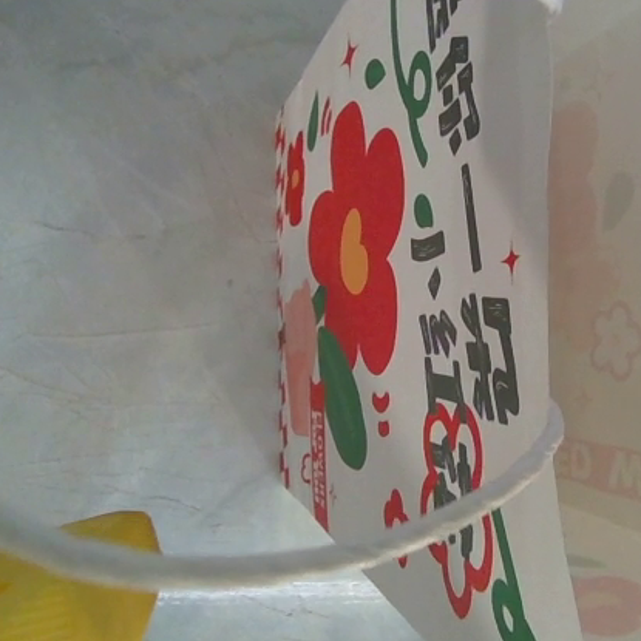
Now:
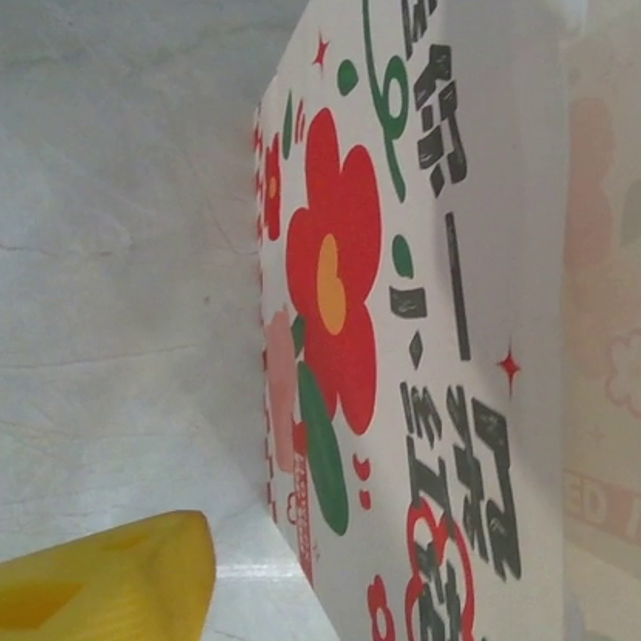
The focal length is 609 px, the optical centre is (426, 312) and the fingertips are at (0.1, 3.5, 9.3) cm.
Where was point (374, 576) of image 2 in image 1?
[391, 492]
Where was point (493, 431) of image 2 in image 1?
[498, 314]
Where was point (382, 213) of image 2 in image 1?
[405, 180]
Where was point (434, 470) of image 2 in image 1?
[449, 373]
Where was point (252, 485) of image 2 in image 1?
[265, 455]
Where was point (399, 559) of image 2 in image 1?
[415, 466]
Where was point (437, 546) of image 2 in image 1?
[451, 435]
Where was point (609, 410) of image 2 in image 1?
[594, 376]
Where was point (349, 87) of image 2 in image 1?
[376, 81]
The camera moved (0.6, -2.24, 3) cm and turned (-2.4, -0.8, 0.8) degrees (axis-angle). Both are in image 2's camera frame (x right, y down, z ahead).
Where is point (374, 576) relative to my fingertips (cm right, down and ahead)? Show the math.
In image 1: (391, 492)
Lens distortion: small
With the camera's turn undone = (391, 492) rotated by (2.4, 0.8, -0.8) degrees = (402, 465)
Shift in y = 465 - 576 = -111 px
Pixels from centre = 465 - 312 = 153 px
Depth = (focal length · move down - pixels from centre · move ahead) / shift = (609 · (-2.24) - 153 · 3) / (-111) = (-1364.16 - 459) / (-111) = -1823.16 / (-111) = 16.4 cm
Right of the camera = (x - centre x) · depth / focal length = (374 - 426) · 16.4 / 609 = -1.4 cm
Down from the camera = (y - centre y) · depth / focal length = (576 - 312) · 16.4 / 609 = 7.1 cm
Offset = (right, down, depth) - fingertips = (-1.4, 7.1, 16.4) - (0.1, 3.5, 9.3) = (-1.5, 3.6, 7.1) cm
Is that point where the fingertips would close? no
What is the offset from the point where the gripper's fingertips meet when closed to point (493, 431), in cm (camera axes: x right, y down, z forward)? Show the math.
In image 1: (498, 314)
Lens distortion: small
With the camera's turn undone = (498, 314) rotated by (2.4, 0.8, -0.8) degrees = (507, 287)
Shift in y = 287 - 431 = -144 px
Pixels from centre = 287 - 312 = -25 px
Depth = (focal length · move down - pixels from centre · move ahead) / shift = (609 · (-2.24) - (-25) · 3) / (-144) = (-1364.16 - (-75)) / (-144) = -1289.16 / (-144) = 9.0 cm
Right of the camera = (x - centre x) · depth / focal length = (493 - 426) · 9.0 / 609 = 1.0 cm
Down from the camera = (y - centre y) · depth / focal length = (431 - 312) · 9.0 / 609 = 1.8 cm
Offset = (right, down, depth) - fingertips = (1.0, 1.8, 9.0) - (0.1, 3.5, 9.3) = (0.9, -1.7, -0.3) cm
Is that point where the fingertips would close? maybe
